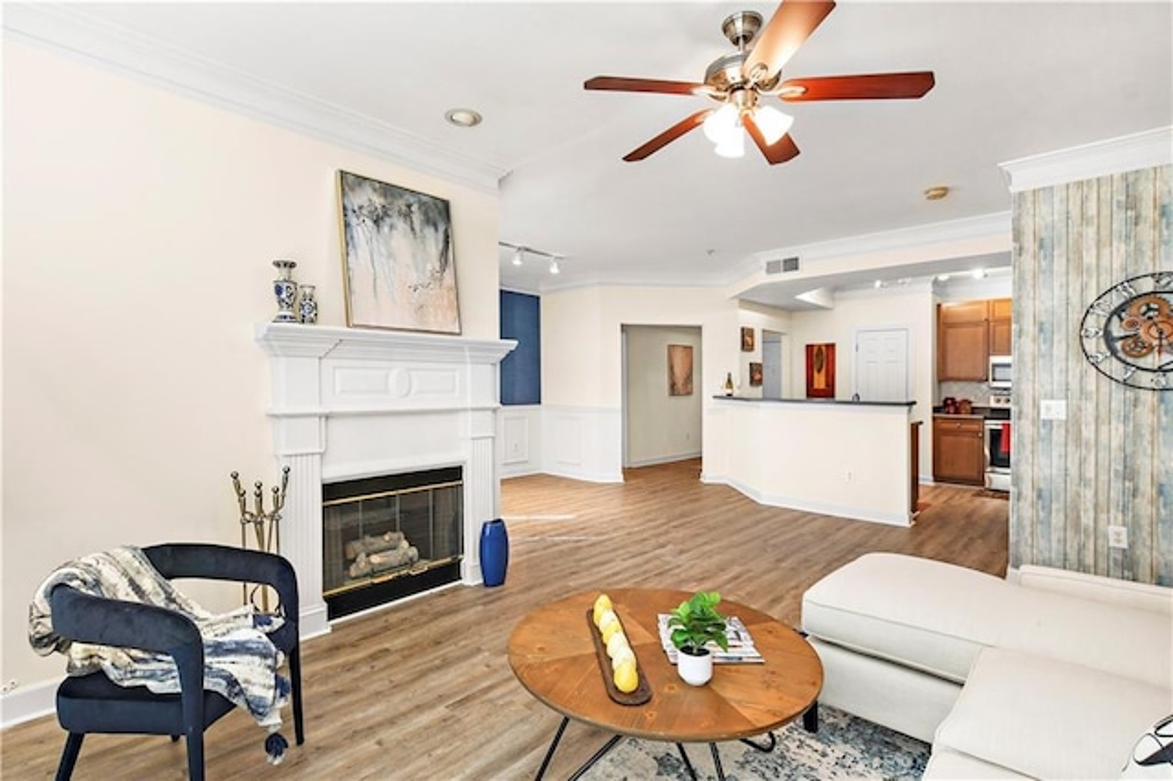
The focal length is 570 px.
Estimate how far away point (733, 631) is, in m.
1.86
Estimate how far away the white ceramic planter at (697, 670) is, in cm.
164.7
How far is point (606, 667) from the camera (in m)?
1.60
